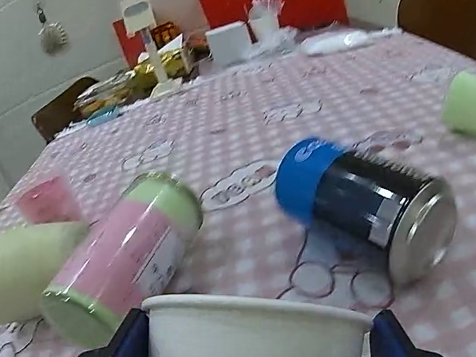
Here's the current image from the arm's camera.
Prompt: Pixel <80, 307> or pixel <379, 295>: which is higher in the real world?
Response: Pixel <80, 307>.

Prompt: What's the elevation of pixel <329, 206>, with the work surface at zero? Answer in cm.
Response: 4.9 centimeters.

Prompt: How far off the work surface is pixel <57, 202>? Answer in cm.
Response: 5.0 centimeters.

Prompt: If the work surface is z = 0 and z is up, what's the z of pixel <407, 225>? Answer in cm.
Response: 5.4 centimeters.

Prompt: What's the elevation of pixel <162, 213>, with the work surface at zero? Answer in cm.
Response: 5.3 centimeters.

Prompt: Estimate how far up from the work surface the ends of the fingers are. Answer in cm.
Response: 8.3 centimeters.

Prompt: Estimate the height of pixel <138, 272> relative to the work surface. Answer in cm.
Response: 4.5 centimeters.

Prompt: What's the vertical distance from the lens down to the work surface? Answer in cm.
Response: 18.4 centimeters.

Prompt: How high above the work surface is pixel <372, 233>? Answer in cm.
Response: 4.7 centimeters.

